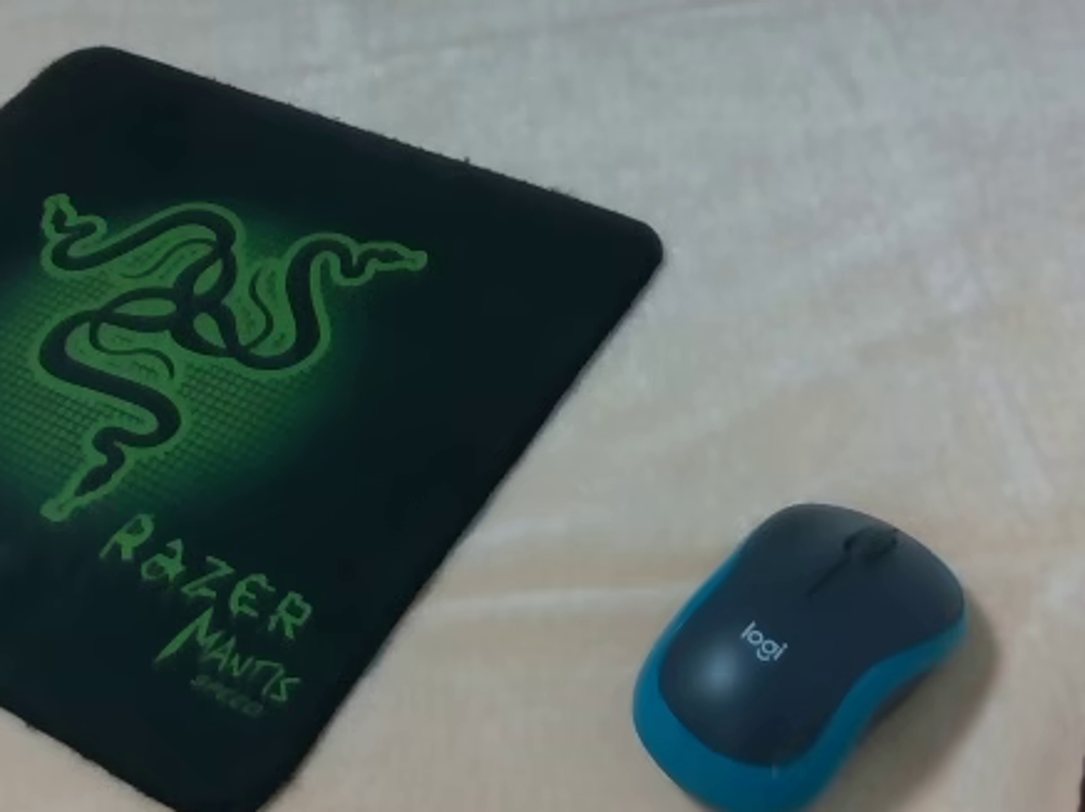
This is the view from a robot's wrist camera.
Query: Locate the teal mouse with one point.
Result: (808, 661)
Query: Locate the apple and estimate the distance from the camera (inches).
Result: Apple not found.
